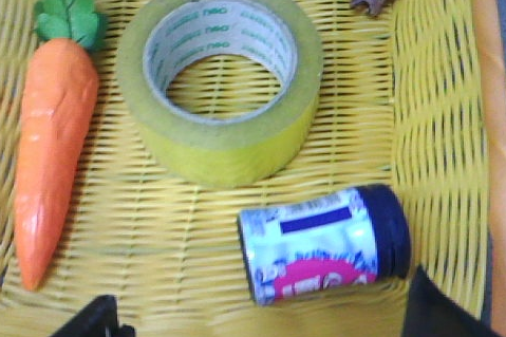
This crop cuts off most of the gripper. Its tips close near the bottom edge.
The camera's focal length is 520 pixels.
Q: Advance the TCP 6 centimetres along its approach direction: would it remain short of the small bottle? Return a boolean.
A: True
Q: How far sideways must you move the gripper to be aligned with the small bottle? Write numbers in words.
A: Right: four centimetres.
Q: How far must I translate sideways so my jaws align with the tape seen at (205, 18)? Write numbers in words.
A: Left: three centimetres.
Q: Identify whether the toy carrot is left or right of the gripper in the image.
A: Left.
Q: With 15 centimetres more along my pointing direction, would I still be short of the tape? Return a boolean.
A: True
